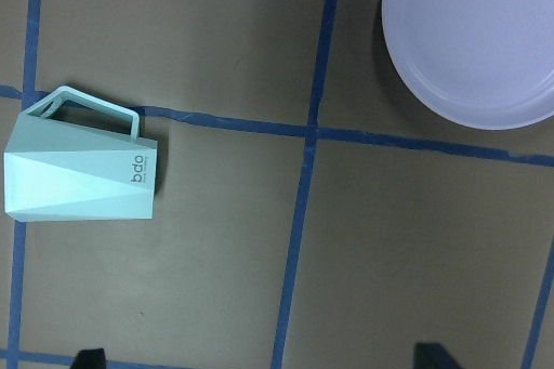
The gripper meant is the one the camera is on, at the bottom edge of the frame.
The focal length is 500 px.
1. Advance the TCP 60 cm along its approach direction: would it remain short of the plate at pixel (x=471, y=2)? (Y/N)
N.
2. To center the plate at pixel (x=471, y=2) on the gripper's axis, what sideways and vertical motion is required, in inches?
right by 7.8; up by 6.9
